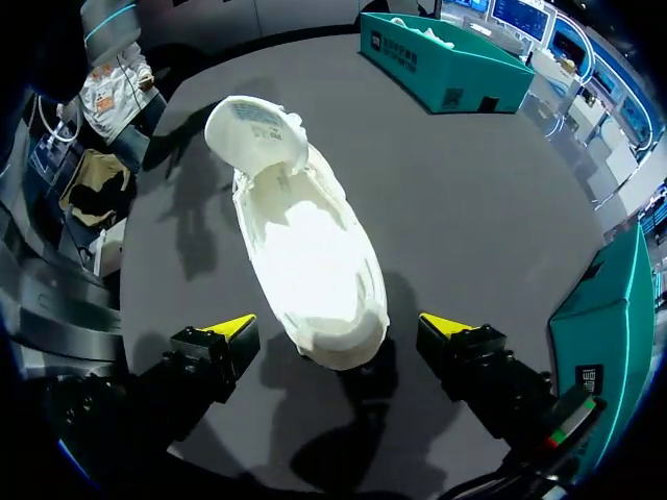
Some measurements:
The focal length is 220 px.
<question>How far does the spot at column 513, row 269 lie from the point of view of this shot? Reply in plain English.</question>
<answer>Approximately 219 mm.</answer>
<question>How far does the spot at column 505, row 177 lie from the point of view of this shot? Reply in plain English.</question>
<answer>Approximately 275 mm.</answer>
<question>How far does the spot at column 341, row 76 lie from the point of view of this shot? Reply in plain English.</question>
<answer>Approximately 400 mm.</answer>
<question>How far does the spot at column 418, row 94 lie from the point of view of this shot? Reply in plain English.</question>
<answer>Approximately 345 mm.</answer>
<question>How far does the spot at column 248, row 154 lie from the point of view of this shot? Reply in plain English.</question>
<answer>Approximately 135 mm.</answer>
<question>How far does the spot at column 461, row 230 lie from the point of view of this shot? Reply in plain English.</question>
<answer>Approximately 243 mm.</answer>
